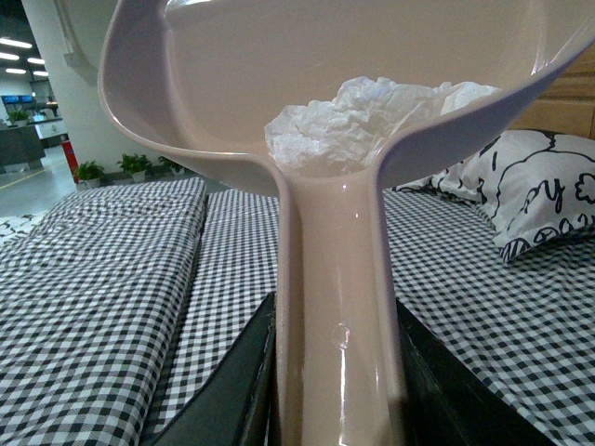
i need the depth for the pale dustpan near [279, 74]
199 mm
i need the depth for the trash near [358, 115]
147 mm
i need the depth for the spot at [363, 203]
101 mm
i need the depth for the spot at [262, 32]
208 mm
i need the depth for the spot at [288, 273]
90 mm
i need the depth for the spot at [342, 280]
94 mm
